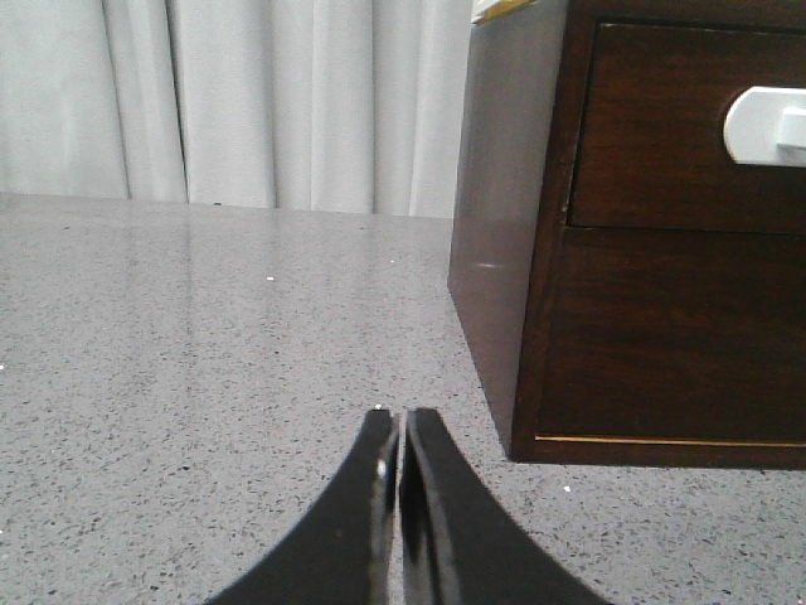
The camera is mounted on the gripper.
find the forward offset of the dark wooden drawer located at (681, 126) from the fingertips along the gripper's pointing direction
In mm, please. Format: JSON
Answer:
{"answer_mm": 157}
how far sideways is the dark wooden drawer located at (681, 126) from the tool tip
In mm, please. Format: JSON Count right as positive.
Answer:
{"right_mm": 114}
